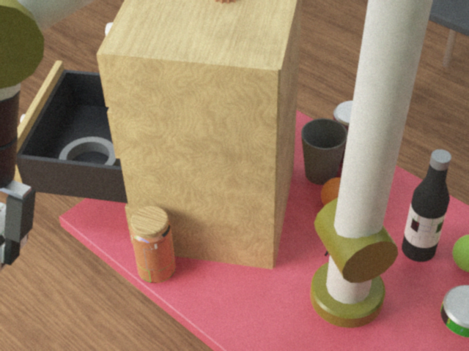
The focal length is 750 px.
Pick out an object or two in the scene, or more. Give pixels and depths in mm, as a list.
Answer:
- cup (320, 159): 1390 mm

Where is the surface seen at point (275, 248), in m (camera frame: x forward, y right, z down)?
(1.281, 0.071, 0.125)

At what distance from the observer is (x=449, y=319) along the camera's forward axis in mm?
1200

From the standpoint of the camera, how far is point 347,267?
1.105 metres

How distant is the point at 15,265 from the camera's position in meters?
2.103

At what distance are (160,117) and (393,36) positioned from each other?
1.282 ft

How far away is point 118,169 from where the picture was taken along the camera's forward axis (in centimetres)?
121.8

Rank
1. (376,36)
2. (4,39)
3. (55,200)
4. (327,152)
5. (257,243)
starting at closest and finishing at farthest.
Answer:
1. (4,39)
2. (376,36)
3. (257,243)
4. (327,152)
5. (55,200)

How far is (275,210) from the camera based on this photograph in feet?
3.957

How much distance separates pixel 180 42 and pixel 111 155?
0.339 m

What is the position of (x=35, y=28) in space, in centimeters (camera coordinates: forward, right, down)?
(68.4, -18.2, -13.4)

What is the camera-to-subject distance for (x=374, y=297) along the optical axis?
4.013 feet

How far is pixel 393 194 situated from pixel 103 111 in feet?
1.899

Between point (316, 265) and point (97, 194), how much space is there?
15.75 inches

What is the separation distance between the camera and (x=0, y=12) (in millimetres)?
662

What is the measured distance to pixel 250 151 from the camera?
3.666 ft

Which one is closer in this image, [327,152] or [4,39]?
[4,39]
